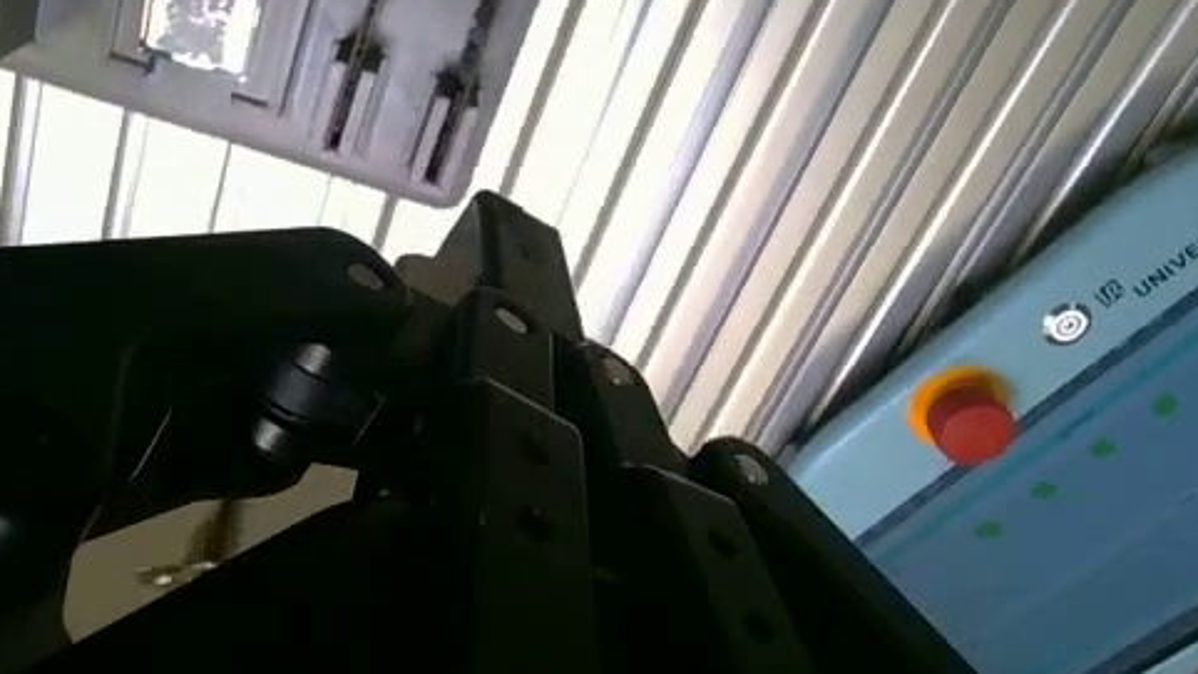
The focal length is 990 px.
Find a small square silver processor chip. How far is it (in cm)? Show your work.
Location: (202, 18)
Endpoints: (150, 1), (257, 25)
Apparent size = sqrt((257 - 150)^2 + (25 - 1)^2) = 110 px
Physical size ≈ 3.6 cm
Distance from the camera = focal length * physical size / apparent size = 990 * 3.6 / 110 = 32.4 cm
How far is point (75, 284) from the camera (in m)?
0.088
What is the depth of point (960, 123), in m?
0.360
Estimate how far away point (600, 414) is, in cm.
11.4
